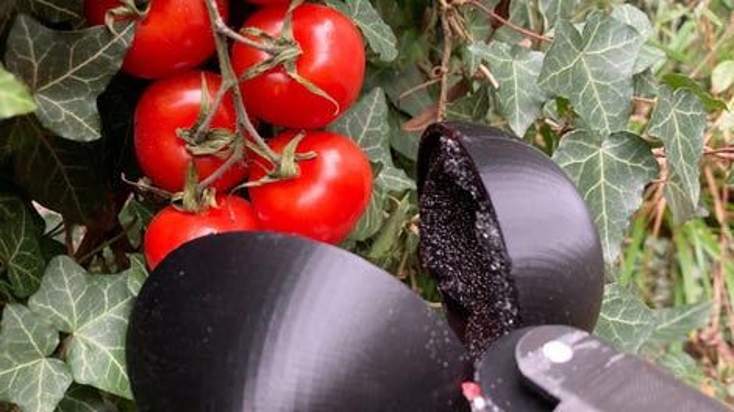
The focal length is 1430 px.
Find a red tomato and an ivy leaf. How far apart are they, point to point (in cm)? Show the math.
Red tomato: pixel (316, 189), depth ≈ 48.8 cm
Ivy leaf: pixel (88, 322), depth ≈ 53.9 cm
Difference across the image ≈ 10.1 cm
Depth difference = 53.9 - 48.8 = 5.1 cm
Distance = sqrt(difference across the image^2 + depth difference^2) = sqrt(10.1^2 + 5.1^2) = 11.3 cm
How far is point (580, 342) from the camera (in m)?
0.403
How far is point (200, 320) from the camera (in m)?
0.415
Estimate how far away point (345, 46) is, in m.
0.496
